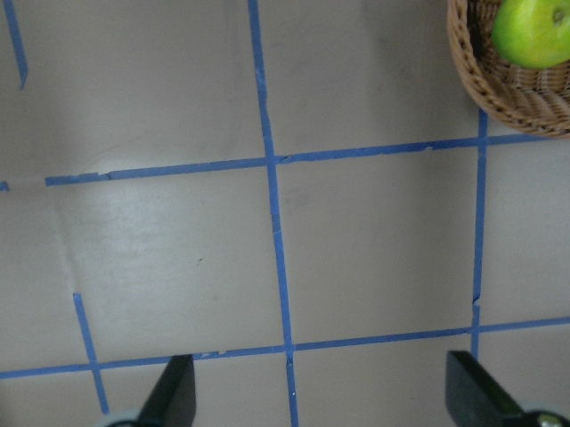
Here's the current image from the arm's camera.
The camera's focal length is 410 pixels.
**Let me know the depth of the spot at pixel (x=271, y=56). A rough figure will do. Say it as you would aloud.**
four hundred twenty-eight millimetres

**What's the z-distance of the spot at pixel (x=157, y=400) from the camera? A rough figure will do. Say it as you would aloud.**
one hundred fifteen millimetres

**How far from the camera would you say the spot at pixel (x=353, y=194) is? A rough figure will do. Say it as you would aloud.**
four hundred seventy-one millimetres

